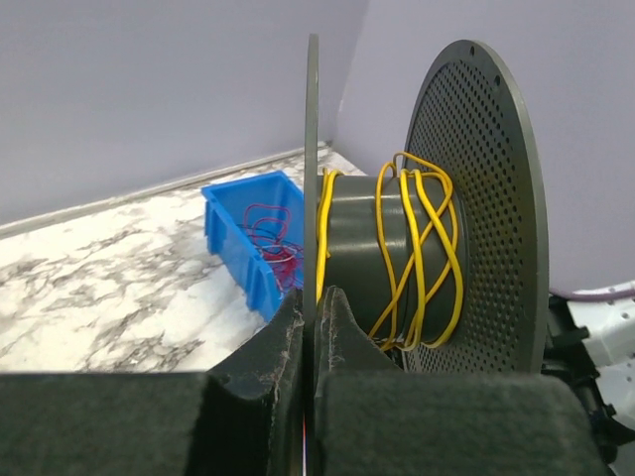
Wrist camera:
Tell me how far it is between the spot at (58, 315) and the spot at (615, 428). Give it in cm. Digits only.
72
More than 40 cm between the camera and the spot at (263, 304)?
yes
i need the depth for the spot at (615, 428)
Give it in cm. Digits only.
47
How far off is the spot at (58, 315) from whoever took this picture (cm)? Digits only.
60
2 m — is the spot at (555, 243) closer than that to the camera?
yes
